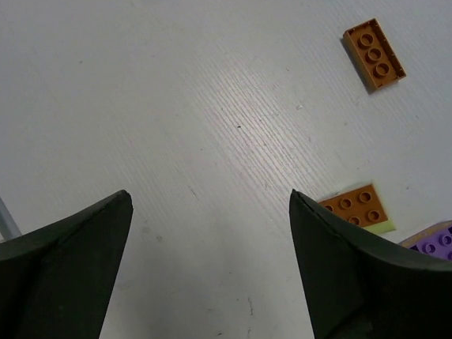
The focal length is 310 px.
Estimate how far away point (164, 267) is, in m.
0.283
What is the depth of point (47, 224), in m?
0.290
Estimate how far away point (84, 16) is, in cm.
31.1
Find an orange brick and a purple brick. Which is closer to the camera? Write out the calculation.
Orange brick: at (367, 44), depth ≈ 29.7 cm
Purple brick: at (448, 240), depth ≈ 26.4 cm
Compare the depths: 26.4 < 29.7
Answer: purple brick
